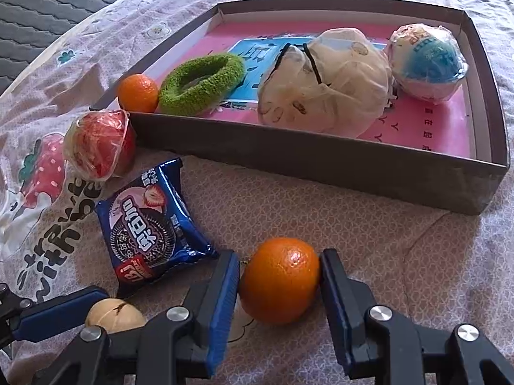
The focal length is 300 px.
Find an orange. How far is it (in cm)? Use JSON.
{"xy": [280, 281], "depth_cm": 10.4}
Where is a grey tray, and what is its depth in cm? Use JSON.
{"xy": [322, 153], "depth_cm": 14.6}
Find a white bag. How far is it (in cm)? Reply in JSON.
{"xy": [327, 84], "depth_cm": 15.2}
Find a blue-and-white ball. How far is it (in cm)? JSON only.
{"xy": [428, 60], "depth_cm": 14.8}
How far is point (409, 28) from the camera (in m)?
0.16
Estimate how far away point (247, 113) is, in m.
0.21
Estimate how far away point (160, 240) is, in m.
0.14
